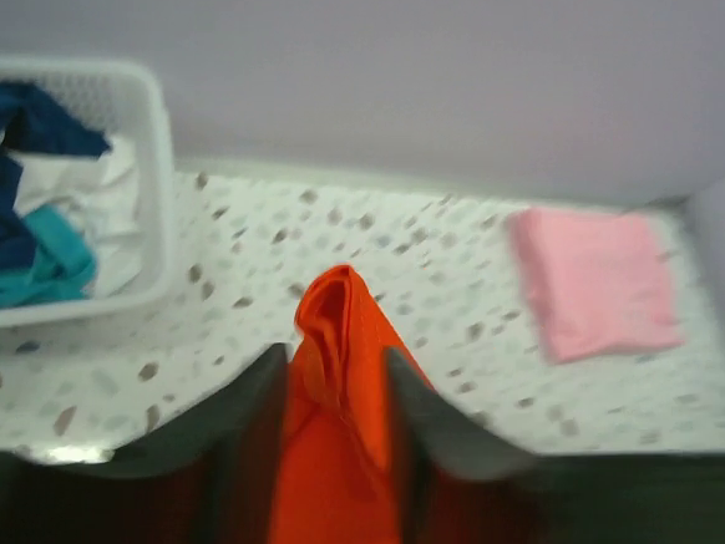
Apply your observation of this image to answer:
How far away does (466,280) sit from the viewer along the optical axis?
615mm

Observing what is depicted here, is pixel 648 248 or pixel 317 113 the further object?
pixel 648 248

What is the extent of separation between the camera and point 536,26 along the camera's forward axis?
45.4cm

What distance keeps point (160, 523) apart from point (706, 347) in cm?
81.6

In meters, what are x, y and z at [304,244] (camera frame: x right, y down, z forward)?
(-0.068, -0.032, 0.573)

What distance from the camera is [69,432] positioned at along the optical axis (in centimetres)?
42.9

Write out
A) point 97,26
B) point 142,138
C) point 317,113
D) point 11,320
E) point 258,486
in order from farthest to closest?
1. point 317,113
2. point 142,138
3. point 97,26
4. point 11,320
5. point 258,486

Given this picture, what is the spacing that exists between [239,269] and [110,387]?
17.3cm

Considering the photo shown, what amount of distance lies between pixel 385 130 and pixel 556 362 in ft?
1.163

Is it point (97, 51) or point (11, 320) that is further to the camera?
point (97, 51)

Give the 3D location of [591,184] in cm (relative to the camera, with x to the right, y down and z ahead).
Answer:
(34.8, -13.3, 73.8)

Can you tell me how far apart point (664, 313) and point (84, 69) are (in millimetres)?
741

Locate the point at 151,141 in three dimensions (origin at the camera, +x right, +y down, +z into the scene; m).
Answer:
(-0.205, -0.127, 0.469)

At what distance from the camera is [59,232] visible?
1.473 ft

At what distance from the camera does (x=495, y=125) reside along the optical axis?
58.9 centimetres

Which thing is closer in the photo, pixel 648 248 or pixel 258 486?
pixel 258 486

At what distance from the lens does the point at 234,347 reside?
0.501m

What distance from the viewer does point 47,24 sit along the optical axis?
16.33 inches

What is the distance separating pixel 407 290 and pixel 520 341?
0.154 m

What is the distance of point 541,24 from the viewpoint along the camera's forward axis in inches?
17.84

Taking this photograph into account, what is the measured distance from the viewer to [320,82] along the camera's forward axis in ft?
1.647

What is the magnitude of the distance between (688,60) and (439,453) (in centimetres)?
60.9

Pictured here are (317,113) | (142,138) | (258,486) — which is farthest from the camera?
(317,113)
